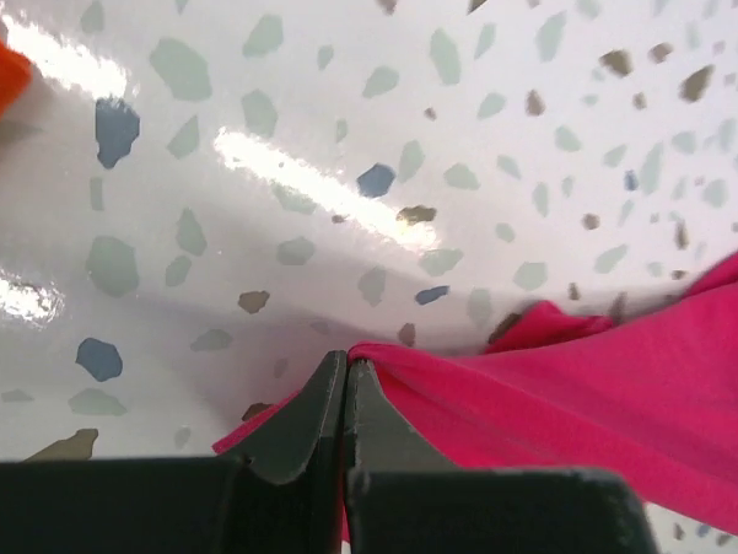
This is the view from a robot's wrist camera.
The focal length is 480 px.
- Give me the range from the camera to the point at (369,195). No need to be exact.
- Maybe 18 cm.
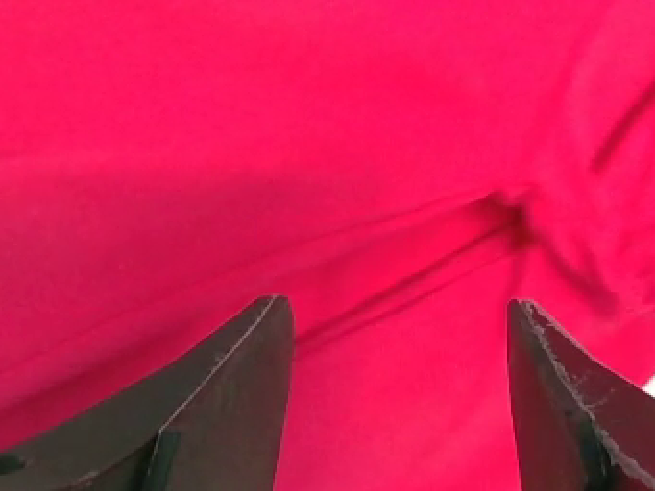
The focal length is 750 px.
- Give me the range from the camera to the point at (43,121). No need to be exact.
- Maybe 20 cm.
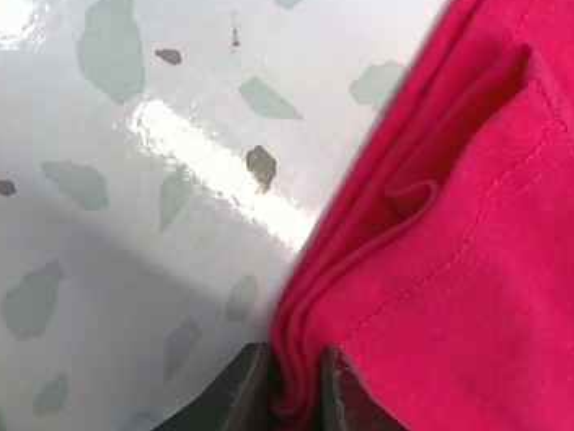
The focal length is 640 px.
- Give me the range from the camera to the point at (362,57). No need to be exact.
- Maybe 15 cm.
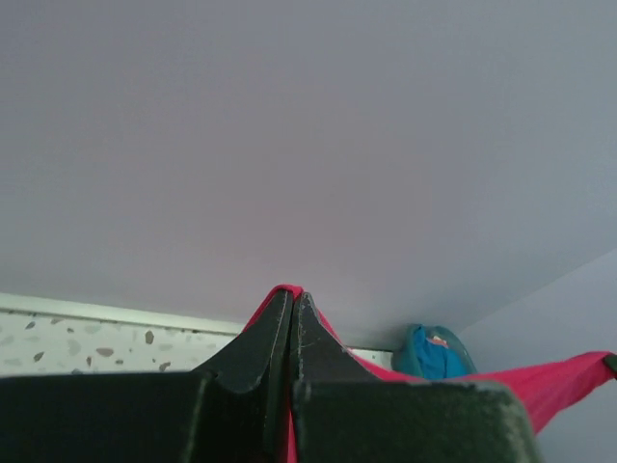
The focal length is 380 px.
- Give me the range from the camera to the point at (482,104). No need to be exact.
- Maybe 39 cm.
